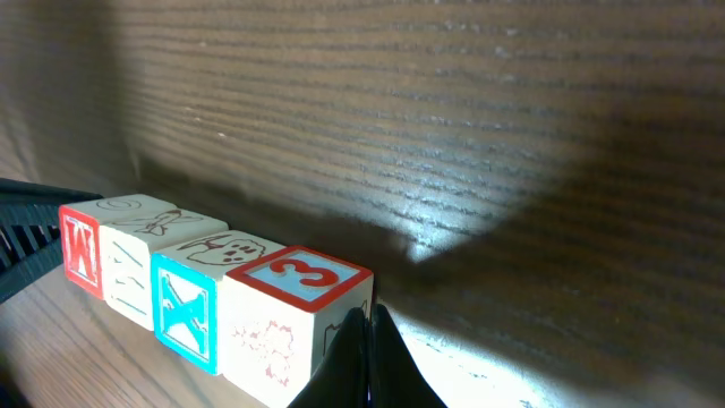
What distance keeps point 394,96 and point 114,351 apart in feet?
0.687

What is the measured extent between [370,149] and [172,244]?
6.9 centimetres

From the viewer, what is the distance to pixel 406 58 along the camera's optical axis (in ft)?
0.298

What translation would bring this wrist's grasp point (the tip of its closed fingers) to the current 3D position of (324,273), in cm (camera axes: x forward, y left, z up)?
(0.5, 0.9, 1.6)

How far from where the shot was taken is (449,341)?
0.098m

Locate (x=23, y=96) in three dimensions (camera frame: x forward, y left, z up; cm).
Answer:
(20.6, 19.0, 6.0)

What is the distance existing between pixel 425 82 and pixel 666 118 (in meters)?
0.048

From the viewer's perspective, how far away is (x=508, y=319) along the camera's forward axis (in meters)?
0.089

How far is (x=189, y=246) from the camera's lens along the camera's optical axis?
0.368 ft

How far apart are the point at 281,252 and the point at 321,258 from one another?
0.040 feet

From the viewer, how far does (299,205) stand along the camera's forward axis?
11.6 cm

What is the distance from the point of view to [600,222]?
76mm

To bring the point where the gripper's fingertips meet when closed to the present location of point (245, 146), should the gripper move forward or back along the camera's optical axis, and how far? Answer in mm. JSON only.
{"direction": "forward", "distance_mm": 29}

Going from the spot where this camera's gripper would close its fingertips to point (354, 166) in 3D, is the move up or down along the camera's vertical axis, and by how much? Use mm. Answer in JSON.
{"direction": "up", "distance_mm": 45}

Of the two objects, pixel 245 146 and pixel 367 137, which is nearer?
pixel 367 137

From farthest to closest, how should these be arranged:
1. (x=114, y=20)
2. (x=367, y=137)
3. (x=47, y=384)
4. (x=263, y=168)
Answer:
(x=47, y=384) > (x=114, y=20) > (x=263, y=168) > (x=367, y=137)

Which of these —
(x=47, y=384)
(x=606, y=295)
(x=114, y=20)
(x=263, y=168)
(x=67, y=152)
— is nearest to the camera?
(x=606, y=295)

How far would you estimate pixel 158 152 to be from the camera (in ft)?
0.491

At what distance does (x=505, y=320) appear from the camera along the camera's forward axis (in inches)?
3.50

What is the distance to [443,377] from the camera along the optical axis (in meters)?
0.100

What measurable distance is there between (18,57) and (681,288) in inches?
11.69

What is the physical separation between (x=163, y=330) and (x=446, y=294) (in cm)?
8.4

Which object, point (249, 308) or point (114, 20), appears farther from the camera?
point (114, 20)

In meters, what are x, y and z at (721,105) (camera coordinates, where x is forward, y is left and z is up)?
(0.064, -0.063, 0.017)

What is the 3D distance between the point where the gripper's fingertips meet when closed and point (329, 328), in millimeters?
12

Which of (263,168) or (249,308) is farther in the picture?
(263,168)

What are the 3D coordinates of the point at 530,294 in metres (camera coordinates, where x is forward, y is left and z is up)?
(0.085, -0.040, -0.021)
